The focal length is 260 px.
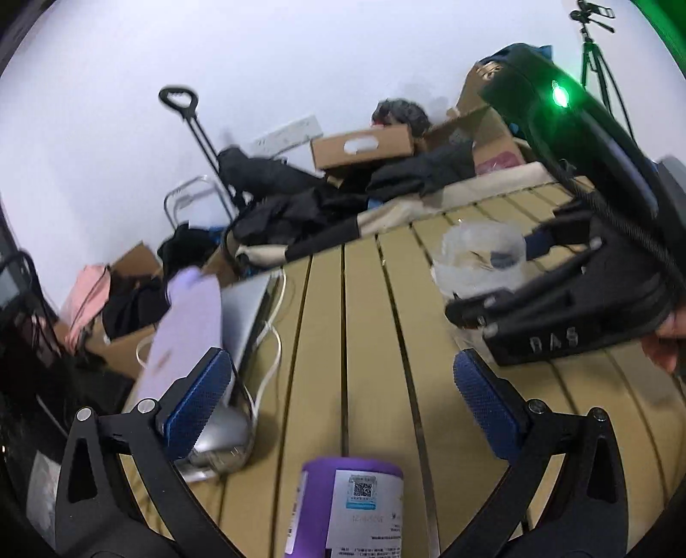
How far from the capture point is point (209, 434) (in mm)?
155

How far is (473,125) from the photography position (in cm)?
46.4

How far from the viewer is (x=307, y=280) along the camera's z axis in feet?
1.301

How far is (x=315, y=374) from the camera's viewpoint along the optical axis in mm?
242

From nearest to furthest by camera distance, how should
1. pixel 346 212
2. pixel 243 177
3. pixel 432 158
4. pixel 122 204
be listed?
pixel 432 158 → pixel 346 212 → pixel 243 177 → pixel 122 204

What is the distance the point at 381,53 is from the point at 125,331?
1180 mm

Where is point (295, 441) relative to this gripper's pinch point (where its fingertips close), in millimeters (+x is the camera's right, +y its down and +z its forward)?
(-38, 105, 57)

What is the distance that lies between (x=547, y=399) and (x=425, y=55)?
0.980 metres

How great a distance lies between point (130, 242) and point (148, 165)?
430mm

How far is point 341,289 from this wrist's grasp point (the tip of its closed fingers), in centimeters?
21.1

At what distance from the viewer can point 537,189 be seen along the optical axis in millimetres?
342

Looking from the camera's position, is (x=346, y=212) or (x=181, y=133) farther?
(x=181, y=133)

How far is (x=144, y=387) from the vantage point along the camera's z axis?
23.9 centimetres

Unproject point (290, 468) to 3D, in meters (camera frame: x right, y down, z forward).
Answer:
(-0.040, 0.155, 0.166)

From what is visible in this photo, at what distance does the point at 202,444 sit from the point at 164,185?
109.3 centimetres

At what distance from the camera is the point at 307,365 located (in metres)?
0.255

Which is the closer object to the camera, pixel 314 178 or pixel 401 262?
pixel 401 262

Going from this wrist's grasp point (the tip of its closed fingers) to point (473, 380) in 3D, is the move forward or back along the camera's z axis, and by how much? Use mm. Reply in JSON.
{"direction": "back", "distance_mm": 44}

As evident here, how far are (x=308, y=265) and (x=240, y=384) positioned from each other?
0.225m

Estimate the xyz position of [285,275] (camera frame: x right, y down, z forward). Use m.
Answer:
(-0.088, 0.002, 0.419)

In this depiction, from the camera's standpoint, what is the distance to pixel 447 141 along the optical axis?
48.9 cm

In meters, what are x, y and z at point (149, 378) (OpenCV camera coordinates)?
(-0.239, 0.130, 0.248)

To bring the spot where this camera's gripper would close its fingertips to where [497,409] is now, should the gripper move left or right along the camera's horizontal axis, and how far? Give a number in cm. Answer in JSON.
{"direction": "right", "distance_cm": 5.1}

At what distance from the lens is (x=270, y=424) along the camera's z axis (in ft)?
0.685

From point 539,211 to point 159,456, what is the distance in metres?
0.444

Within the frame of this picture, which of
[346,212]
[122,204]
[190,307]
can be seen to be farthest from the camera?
[122,204]

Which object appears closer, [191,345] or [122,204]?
[191,345]
